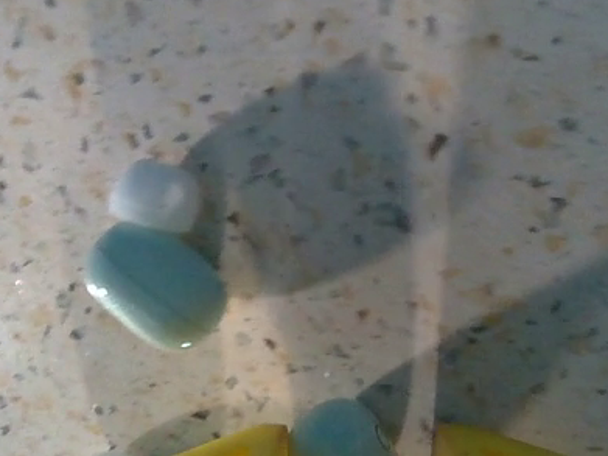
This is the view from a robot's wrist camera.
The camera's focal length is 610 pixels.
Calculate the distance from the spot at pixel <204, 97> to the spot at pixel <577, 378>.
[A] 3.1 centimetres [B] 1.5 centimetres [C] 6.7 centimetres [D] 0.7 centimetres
C
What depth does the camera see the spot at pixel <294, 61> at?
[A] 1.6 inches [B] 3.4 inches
B
